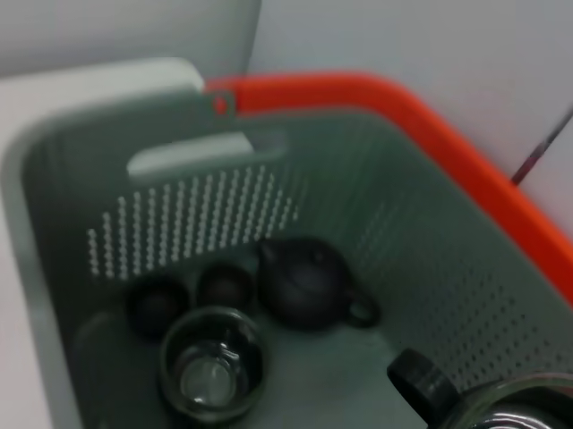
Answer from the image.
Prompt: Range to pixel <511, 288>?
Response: 0.335 m.

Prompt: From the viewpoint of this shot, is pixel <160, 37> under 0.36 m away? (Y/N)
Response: N.

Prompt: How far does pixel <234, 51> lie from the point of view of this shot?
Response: 0.717 m.

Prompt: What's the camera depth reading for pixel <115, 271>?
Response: 0.392 m.

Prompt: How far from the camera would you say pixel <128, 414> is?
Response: 0.368 m.

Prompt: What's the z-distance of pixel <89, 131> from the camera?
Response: 0.292 m.

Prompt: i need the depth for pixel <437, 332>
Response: 0.397 m.

